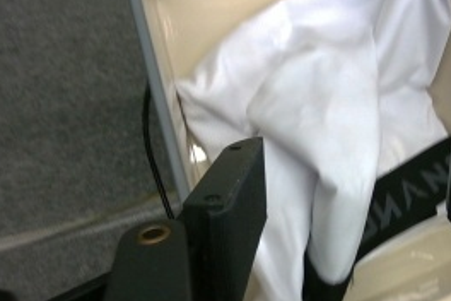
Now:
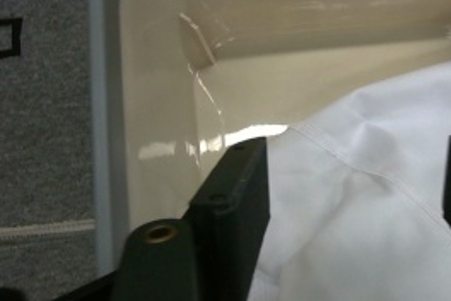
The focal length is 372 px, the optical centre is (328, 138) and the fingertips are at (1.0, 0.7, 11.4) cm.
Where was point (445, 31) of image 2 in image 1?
out of view
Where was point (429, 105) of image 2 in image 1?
[334, 7]
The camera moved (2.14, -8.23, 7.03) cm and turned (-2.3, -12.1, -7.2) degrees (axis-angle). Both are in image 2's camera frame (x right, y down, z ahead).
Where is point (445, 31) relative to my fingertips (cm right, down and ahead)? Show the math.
Same point in image 1: out of view, so can't triangulate
Depth by eye ≈ 21.4 cm
Right of the camera = (x - centre x) · depth / focal length = (445 - 328) · 21.4 / 372 = 6.7 cm
Down from the camera = (y - centre y) · depth / focal length = (31 - 138) · 21.4 / 372 = -6.2 cm
From the fingertips = (right, down, depth) - fingertips = (6.7, -6.2, 21.4) - (1.0, 0.7, 11.4) = (5.7, -6.9, 10.0) cm
Would the fingertips close on that exact spot? no
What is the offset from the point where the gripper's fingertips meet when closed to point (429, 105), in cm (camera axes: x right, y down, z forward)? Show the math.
Same point in image 1: (334, 7)
Lens distortion: small
Corrected for the turn = (334, 7) rotated by (2.3, 12.1, 7.2) degrees = (433, -8)
Shift in y = -8 - 105 = -113 px
Pixels from centre = -8 - 138 = -146 px
Depth = (focal length · move down - pixels from centre · move ahead) / shift = (372 · (-8.23) - (-146) · 7.03) / (-113) = (-3061.56 - (-1026.38)) / (-113) = -2035.18 / (-113) = 18.0 cm
Right of the camera = (x - centre x) · depth / focal length = (429 - 328) · 18.0 / 372 = 4.9 cm
Down from the camera = (y - centre y) · depth / focal length = (105 - 138) · 18.0 / 372 = -1.6 cm
From the fingertips = (right, down, depth) - fingertips = (4.9, -1.6, 18.0) - (1.0, 0.7, 11.4) = (3.9, -2.3, 6.6) cm
Would the fingertips close on that exact spot? no
